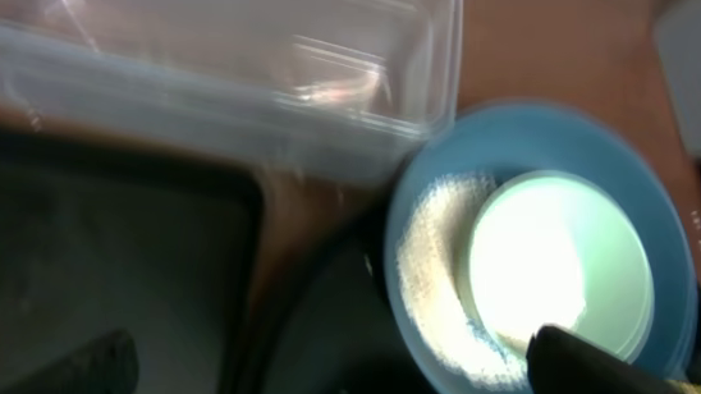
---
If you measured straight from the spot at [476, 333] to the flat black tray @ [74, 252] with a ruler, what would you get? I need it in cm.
26.3

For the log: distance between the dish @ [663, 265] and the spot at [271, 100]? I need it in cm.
26.9

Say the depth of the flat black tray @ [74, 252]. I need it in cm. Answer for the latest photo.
25.1

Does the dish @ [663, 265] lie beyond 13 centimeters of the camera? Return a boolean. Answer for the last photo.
true

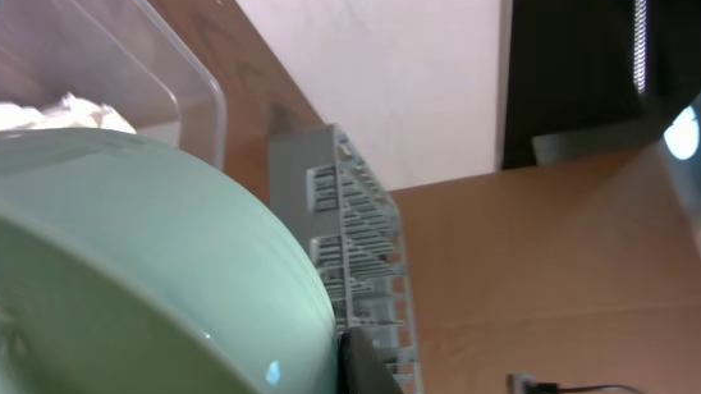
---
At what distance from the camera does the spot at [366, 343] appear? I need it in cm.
8.3

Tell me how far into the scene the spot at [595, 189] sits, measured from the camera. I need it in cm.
109.7

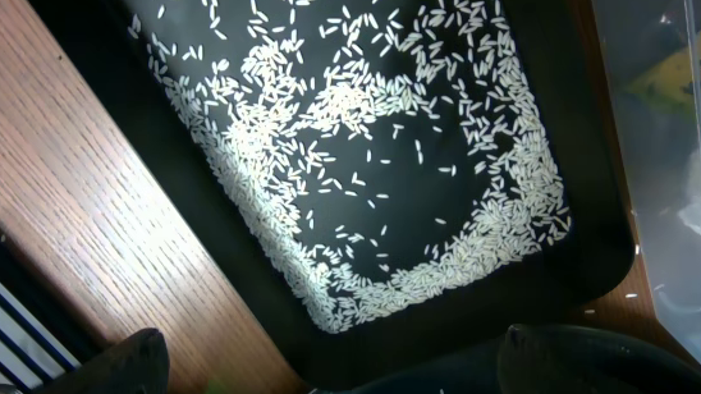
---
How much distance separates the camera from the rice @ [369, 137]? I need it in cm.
21.7

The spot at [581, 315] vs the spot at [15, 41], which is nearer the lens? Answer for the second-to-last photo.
spot at [15, 41]

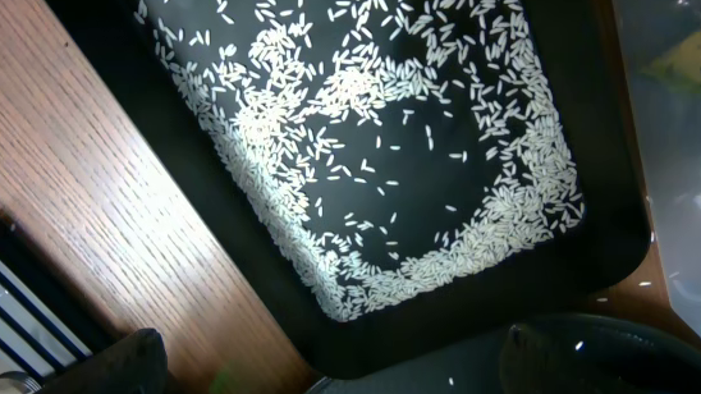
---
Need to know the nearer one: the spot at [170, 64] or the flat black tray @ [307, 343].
spot at [170, 64]

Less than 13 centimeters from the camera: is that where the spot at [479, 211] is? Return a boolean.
false

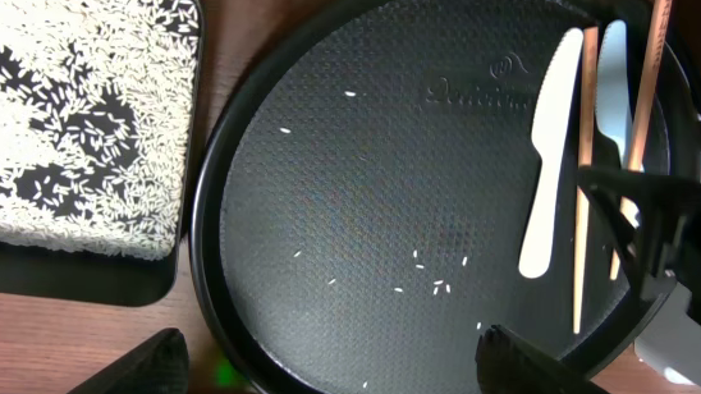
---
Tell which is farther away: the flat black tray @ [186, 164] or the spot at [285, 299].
spot at [285, 299]

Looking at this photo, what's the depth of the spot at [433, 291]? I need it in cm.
31.6

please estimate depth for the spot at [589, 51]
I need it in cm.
26.4

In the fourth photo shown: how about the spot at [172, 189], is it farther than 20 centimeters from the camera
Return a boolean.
true

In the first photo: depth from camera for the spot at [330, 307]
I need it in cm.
26.8

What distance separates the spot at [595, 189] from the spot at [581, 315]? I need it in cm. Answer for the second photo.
32.5

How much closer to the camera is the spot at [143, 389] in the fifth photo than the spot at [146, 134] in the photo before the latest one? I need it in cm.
11.3

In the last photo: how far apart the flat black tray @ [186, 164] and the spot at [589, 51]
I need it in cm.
25.9

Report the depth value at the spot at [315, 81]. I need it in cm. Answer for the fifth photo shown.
24.4

